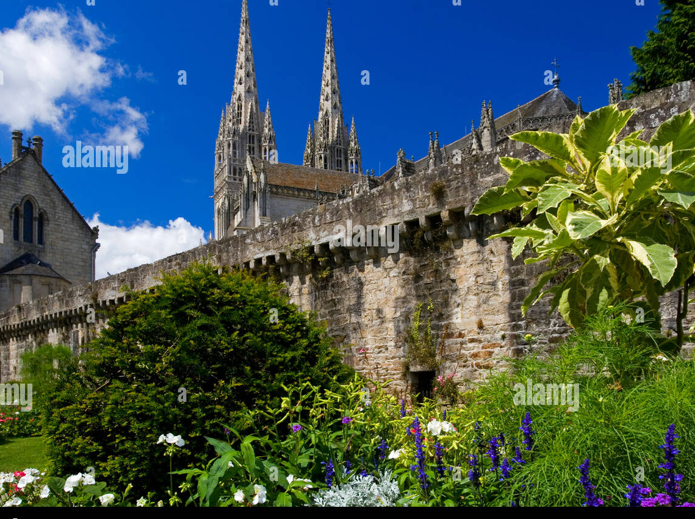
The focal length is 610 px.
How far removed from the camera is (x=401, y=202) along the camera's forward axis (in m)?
9.44

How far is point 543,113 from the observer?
1675 inches

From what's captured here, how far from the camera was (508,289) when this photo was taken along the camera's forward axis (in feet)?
26.5

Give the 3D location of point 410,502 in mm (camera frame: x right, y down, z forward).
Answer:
(419, 1602, 4014)

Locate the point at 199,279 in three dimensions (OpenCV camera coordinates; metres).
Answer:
(-1.71, 0.23, 7.15)

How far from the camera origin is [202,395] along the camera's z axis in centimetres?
612

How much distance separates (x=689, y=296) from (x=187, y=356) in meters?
5.37

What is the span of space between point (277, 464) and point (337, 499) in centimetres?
113

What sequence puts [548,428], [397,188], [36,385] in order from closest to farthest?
[548,428]
[397,188]
[36,385]

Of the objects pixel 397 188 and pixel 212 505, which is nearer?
pixel 212 505

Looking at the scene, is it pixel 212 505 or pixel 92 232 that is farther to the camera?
pixel 92 232

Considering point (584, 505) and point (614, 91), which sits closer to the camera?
point (584, 505)

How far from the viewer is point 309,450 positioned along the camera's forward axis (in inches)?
202

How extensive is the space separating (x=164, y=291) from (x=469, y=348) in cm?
414

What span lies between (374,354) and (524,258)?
3.22 m

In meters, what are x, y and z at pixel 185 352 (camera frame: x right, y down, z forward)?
(-1.68, 0.96, 6.40)

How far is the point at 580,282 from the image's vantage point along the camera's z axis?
4927mm

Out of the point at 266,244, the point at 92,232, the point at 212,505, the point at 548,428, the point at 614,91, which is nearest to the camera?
the point at 548,428

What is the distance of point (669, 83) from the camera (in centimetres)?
1874

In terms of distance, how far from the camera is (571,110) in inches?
1685

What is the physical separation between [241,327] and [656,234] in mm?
4306

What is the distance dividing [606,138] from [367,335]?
5941 mm

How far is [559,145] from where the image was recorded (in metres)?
5.08
